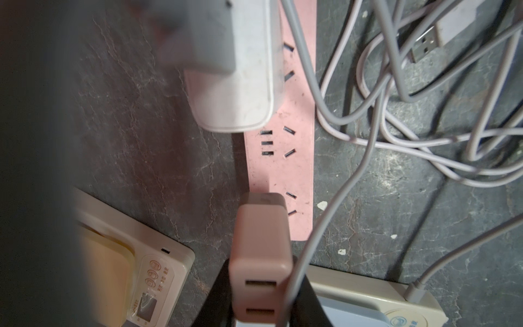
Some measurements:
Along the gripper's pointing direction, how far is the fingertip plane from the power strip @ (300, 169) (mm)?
Approximately 42 mm.
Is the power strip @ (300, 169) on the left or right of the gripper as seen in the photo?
Confirmed: right.
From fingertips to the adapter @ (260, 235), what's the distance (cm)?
About 2.7 cm.
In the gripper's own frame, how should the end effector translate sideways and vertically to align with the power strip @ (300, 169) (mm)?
You'd move 26 mm to the right and 30 mm up.
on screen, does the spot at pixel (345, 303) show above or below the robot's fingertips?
The spot at pixel (345, 303) appears below the robot's fingertips in the frame.
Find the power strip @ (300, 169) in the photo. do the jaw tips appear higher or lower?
The jaw tips are lower in the photo.
